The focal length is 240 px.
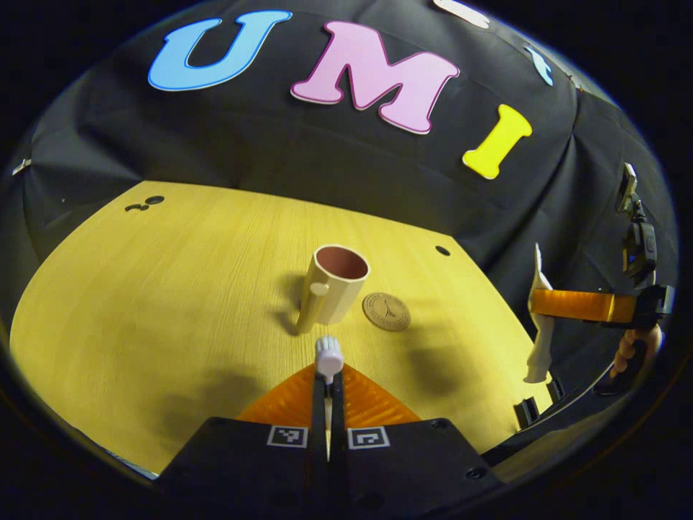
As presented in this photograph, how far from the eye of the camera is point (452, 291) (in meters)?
0.51

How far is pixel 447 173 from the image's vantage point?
59.9 centimetres

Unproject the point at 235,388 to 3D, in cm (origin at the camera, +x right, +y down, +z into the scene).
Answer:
(-11.9, 16.0, 19.5)

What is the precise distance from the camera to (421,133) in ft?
1.63

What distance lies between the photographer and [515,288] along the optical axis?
793 mm

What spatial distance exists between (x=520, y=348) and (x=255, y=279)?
59.1 centimetres

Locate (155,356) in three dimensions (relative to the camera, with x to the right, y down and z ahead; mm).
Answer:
(-220, 127, 176)

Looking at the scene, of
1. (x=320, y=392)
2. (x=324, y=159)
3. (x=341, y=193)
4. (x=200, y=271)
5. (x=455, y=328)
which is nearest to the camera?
(x=320, y=392)

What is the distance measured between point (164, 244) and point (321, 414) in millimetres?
416

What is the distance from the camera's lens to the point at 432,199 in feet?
2.19

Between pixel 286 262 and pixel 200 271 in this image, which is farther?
pixel 286 262

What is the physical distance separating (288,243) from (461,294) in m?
0.42

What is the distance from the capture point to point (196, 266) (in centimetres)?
31.6

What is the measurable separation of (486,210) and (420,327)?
598 mm

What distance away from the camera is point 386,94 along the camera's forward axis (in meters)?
0.41

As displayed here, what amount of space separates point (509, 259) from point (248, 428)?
1063mm

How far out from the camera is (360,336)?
0.32 m

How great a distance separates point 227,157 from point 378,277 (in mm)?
501

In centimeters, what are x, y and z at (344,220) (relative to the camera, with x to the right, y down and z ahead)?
(-0.4, -12.1, 61.9)

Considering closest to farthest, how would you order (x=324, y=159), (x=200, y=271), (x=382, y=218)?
(x=200, y=271), (x=324, y=159), (x=382, y=218)

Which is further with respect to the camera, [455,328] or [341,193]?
[341,193]

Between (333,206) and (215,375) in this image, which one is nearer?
(215,375)

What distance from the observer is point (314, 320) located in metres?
0.27
